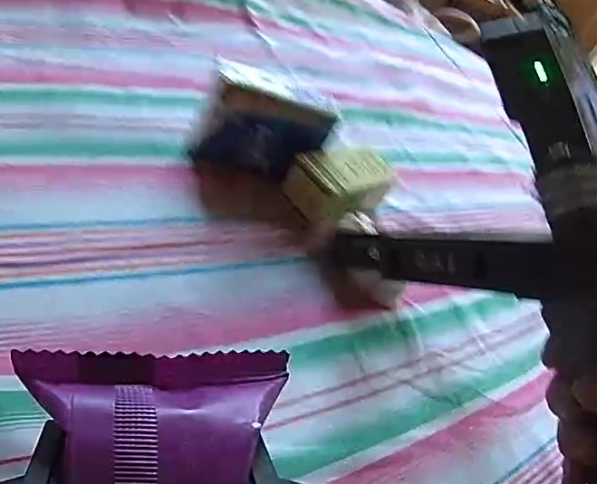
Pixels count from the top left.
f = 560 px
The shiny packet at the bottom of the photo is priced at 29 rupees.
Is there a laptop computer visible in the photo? No, there is not.
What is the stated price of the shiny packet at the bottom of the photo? The stated price of the packet is 29 rupees.
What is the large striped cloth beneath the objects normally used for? Covering a bed or table.
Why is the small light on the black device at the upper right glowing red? The small light on the black device is glowing green, not red.
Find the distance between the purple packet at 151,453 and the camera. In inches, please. 3.5 inches
